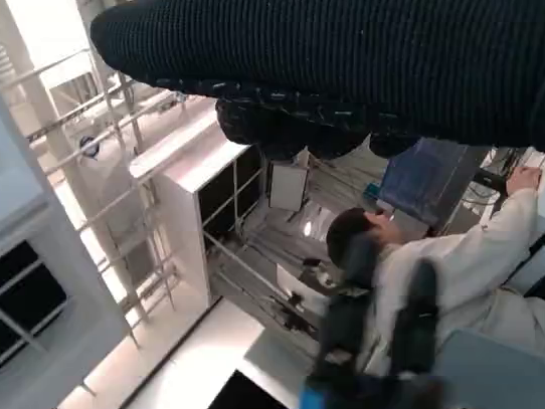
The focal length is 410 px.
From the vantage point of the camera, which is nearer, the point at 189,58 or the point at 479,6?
the point at 479,6

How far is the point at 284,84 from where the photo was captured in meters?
0.072

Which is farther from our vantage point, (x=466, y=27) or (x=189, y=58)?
(x=189, y=58)

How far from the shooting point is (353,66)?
0.211 feet

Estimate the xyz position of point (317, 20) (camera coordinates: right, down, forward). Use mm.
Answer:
(7, -29, 64)

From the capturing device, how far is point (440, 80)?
0.060 m

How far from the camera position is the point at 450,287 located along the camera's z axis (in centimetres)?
92.8

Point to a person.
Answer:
(465, 280)

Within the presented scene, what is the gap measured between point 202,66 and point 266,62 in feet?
0.046

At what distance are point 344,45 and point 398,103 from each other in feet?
0.041

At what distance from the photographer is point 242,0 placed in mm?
69

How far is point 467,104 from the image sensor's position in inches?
2.33

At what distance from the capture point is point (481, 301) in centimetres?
95.6

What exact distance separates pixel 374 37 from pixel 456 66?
0.013m

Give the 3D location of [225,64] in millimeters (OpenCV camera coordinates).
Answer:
(-9, -26, 74)

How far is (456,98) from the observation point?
0.060 meters

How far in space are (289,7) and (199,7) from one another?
1.8cm
